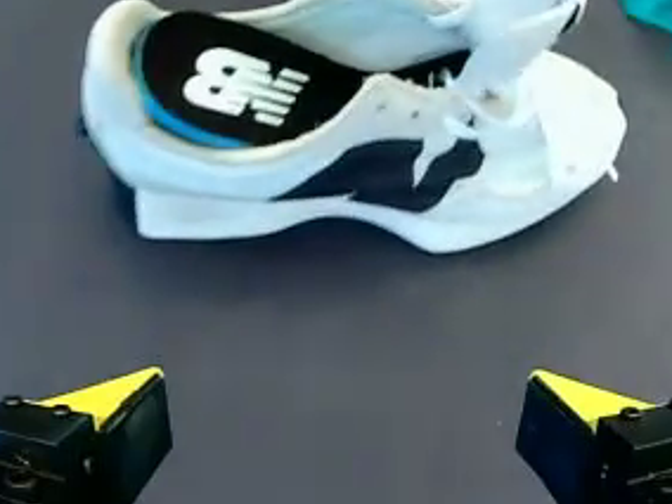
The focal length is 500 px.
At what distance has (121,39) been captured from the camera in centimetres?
15.9

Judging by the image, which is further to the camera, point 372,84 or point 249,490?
point 249,490

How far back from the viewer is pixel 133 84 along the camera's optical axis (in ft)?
0.54

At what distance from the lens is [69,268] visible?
9.68 inches

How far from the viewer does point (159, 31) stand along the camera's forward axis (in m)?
0.17

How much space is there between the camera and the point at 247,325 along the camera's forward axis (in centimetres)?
25.2

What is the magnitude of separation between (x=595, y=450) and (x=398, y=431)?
18.4cm

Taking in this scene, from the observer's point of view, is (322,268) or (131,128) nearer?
(131,128)

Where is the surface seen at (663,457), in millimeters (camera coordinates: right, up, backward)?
(53, -35, -64)

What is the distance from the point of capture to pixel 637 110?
0.32 metres

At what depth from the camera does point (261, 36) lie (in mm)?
199

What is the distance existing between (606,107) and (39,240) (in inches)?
13.00

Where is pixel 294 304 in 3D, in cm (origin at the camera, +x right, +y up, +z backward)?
(-2.1, -2.7, -25.8)

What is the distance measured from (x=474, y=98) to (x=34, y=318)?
0.808ft

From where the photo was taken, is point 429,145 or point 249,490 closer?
point 429,145

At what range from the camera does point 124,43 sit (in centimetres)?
16.1

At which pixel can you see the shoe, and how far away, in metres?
(386, 140), 0.188 metres
